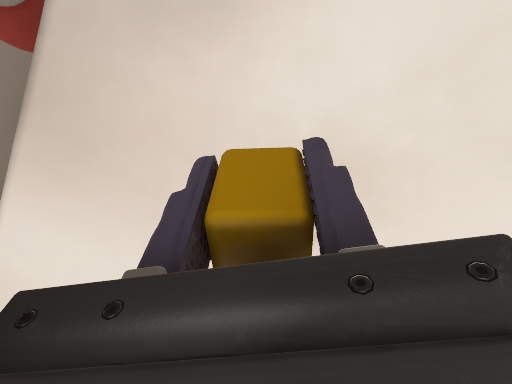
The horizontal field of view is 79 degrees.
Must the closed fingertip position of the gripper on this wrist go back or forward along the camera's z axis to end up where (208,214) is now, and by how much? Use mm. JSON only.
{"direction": "back", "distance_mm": 47}

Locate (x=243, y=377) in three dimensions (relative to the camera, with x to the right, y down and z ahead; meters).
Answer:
(-0.002, 0.028, 0.048)

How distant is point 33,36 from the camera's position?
552 millimetres

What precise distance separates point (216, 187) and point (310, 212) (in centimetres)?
3.7

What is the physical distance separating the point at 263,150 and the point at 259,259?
52mm

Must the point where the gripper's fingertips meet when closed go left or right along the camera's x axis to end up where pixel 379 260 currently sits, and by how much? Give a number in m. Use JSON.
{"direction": "right", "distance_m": 0.022}

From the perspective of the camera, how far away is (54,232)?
41.6 cm

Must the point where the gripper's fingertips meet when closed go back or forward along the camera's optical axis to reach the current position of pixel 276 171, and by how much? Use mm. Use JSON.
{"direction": "back", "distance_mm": 28}

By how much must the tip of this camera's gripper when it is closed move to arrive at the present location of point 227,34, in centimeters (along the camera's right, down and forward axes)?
(-2.8, -12.6, 12.3)

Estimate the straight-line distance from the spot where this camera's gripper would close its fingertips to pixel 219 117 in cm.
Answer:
18.2

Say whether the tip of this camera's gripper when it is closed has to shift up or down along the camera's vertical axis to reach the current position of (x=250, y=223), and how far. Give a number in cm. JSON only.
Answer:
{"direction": "down", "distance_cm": 2.4}

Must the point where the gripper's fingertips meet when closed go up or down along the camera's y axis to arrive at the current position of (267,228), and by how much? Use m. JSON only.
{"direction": "down", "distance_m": 0.025}

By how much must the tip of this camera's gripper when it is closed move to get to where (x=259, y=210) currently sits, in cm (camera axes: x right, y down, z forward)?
(-0.2, 1.9, -4.8)

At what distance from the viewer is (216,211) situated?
0.10 metres

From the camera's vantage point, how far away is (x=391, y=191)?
363 mm

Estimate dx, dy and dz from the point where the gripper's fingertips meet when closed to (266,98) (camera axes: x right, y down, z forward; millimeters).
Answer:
(8, -79, 154)

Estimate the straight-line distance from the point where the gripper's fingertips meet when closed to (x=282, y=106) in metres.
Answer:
0.17

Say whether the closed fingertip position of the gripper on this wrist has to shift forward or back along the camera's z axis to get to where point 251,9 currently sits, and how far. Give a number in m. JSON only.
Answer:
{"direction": "forward", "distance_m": 0.111}

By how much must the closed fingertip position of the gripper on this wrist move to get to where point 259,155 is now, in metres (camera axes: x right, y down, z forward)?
(-0.001, -0.003, -0.015)

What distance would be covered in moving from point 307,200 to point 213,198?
34 millimetres
